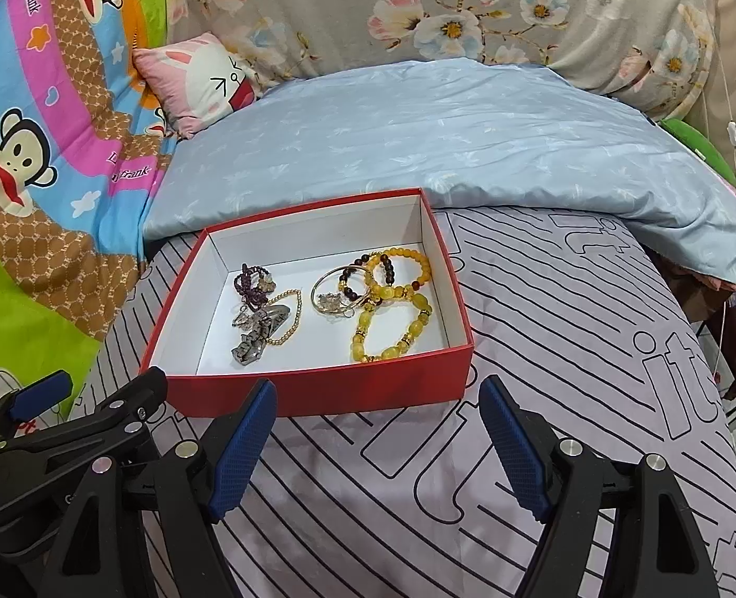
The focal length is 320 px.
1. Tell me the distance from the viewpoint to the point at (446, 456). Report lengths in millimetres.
191 mm
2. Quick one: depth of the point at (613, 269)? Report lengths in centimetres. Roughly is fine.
27 cm
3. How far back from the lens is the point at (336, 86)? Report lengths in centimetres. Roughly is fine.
82 cm
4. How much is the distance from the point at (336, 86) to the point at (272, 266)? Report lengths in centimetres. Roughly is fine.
76 cm
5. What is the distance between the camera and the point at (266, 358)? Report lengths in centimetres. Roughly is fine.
26 cm
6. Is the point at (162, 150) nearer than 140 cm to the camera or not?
Yep
